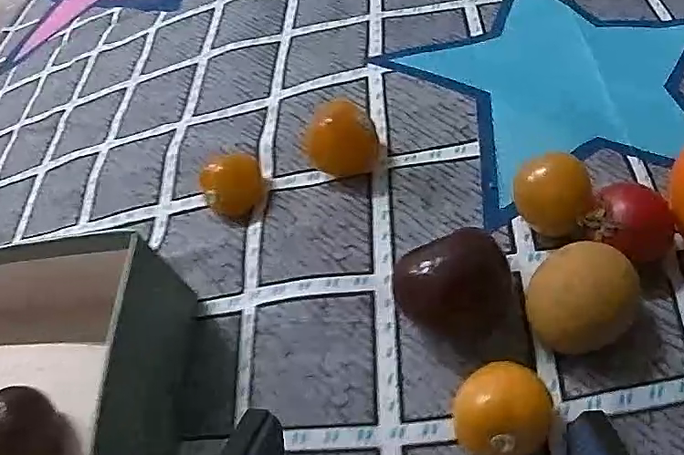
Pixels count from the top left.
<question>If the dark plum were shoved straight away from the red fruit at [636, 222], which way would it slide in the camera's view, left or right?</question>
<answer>left</answer>
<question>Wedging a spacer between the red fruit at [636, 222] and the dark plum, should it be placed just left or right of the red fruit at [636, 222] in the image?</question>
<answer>left</answer>
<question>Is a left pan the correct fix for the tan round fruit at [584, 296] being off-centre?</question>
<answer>no</answer>
